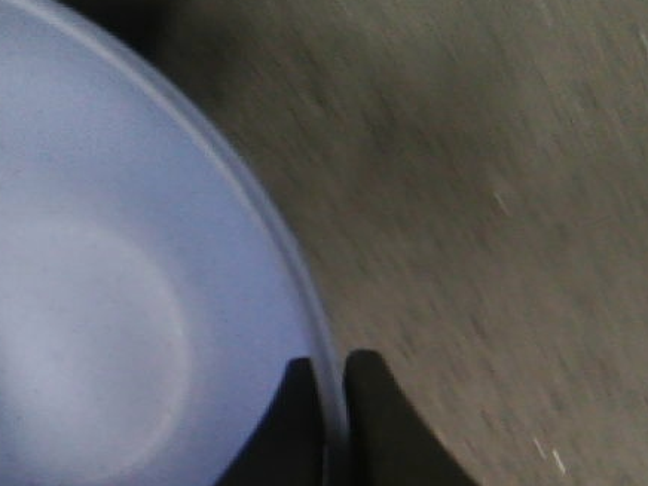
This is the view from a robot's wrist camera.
- pixel [369, 232] vs pixel [67, 94] nearer: Pixel [67, 94].
- deeper object, pixel [605, 189] vs pixel [15, 109]: Pixel [605, 189].
- depth difference (pixel [571, 91] farther than pixel [260, 287]): 0.161 meters.
- pixel [15, 109] ↔ pixel [504, 220] distance: 0.200 meters.
- pixel [504, 220] observed depth: 0.286 meters.
- pixel [369, 232] distance from pixel [571, 91]: 0.102 meters.
